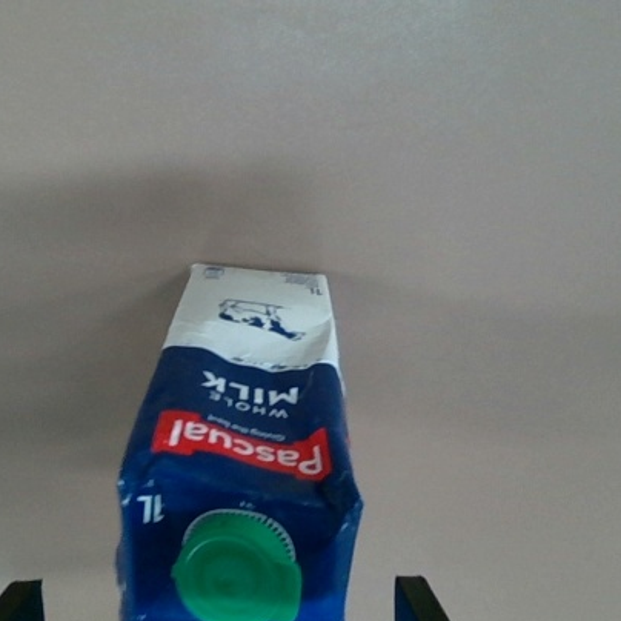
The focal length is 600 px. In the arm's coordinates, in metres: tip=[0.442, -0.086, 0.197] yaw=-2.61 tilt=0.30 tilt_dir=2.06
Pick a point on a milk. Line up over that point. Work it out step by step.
Milk: pixel (242, 460)
Going straight down, the gripper lands at: (219, 587)
Gap right in the picture: about 0.006 m
Gap up in the picture: about 0.023 m
Picture right, in the arm's axes = (cos(yaw), sin(yaw)) = (cos(-2.61), sin(-2.61)) = (-0.862, -0.507)
Picture up, in the arm's axes = (-sin(yaw), cos(yaw)) = (0.507, -0.862)
Move = gap right * picture right + gap up * picture up = 0.006 * (-0.862, -0.507) + 0.023 * (0.507, -0.862) = (0.006, -0.023) m
New position = tip + move = (0.442, -0.086) + (0.006, -0.023) = (0.448, -0.109) m
Length of the move = sqrt(0.006^2 + (-0.023)^2) = 0.024 m
Lined up before moving (within 0.02 m)? 0.024 >= 0.02, so no
